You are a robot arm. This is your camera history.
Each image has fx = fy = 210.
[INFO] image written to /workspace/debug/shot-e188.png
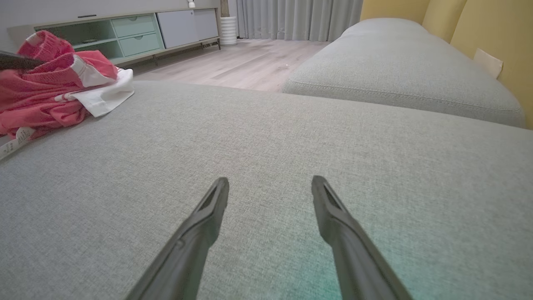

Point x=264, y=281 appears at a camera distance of 10.8 cm.
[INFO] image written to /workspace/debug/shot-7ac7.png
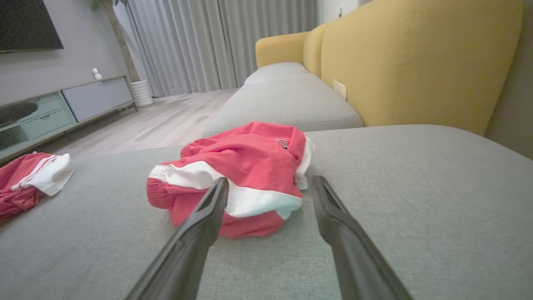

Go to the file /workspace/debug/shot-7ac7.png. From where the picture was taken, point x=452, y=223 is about 20.3 cm away.
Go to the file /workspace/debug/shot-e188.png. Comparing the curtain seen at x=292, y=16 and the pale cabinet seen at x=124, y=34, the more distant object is the curtain.
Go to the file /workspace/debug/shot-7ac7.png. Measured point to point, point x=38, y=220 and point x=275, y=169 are 36.6 cm apart.
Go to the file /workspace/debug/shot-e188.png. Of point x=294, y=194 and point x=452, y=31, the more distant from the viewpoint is point x=452, y=31.
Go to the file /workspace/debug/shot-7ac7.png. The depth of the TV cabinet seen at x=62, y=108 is 187.7 cm.
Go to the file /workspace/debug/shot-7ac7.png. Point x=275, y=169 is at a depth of 21.1 cm.
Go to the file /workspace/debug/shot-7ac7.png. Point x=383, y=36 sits 54.1 cm from the camera.
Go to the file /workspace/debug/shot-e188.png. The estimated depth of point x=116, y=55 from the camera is 177.2 cm.
